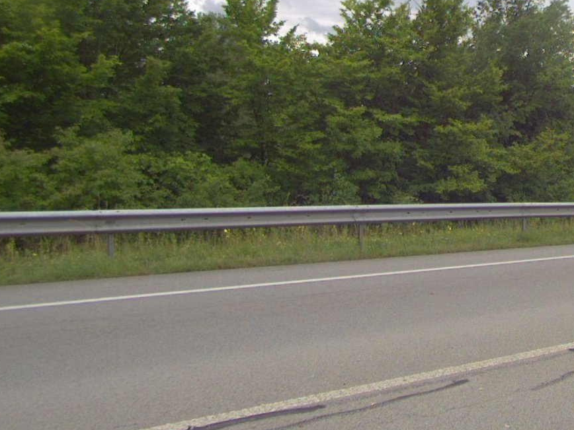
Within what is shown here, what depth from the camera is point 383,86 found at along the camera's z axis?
18.8m

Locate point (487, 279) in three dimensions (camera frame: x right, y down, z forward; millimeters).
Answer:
(2560, 813, 8125)

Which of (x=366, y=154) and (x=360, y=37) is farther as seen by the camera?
(x=360, y=37)

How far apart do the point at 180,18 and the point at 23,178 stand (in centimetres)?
740

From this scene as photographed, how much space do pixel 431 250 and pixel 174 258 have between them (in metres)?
4.05

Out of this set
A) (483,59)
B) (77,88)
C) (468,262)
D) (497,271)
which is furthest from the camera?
(483,59)

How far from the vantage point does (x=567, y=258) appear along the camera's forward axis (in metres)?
9.76

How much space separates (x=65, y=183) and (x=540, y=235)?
29.2ft

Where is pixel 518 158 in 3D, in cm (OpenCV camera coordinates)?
(664, -154, 1791)

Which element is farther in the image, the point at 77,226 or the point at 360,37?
the point at 360,37

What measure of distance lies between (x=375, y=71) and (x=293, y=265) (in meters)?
9.49

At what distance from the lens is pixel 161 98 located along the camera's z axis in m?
15.7

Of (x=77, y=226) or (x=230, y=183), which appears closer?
(x=77, y=226)

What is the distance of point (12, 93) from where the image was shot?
549 inches

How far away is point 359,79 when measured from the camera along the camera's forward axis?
59.5ft

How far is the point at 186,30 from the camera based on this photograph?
17.2 metres

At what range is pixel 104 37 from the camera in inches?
670

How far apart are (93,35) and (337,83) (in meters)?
6.75

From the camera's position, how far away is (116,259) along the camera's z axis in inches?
371

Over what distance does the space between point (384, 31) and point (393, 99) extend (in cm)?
400

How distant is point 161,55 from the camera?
18.2 metres

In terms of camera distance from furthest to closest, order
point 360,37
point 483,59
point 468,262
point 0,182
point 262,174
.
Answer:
1. point 483,59
2. point 360,37
3. point 262,174
4. point 0,182
5. point 468,262

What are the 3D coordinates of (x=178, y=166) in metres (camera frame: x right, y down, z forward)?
(-2.37, -1.09, 15.45)
